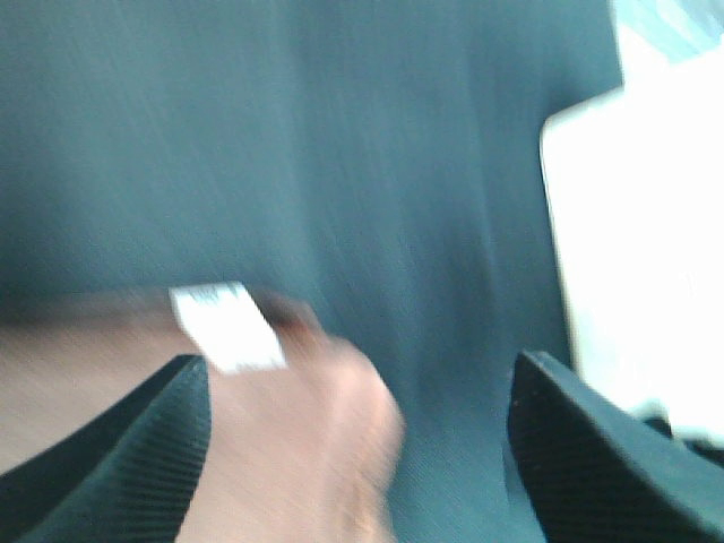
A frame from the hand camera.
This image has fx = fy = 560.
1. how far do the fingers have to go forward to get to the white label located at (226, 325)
118 mm.
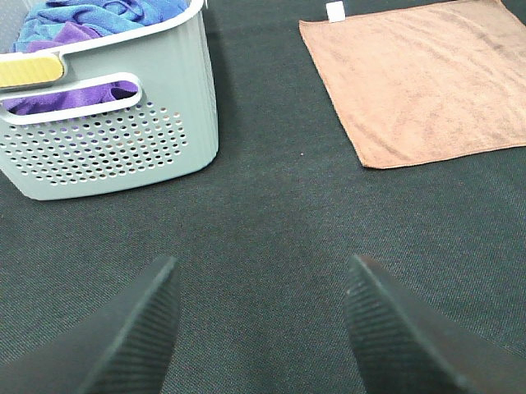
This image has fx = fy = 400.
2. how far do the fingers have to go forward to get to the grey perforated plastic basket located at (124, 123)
280 mm.
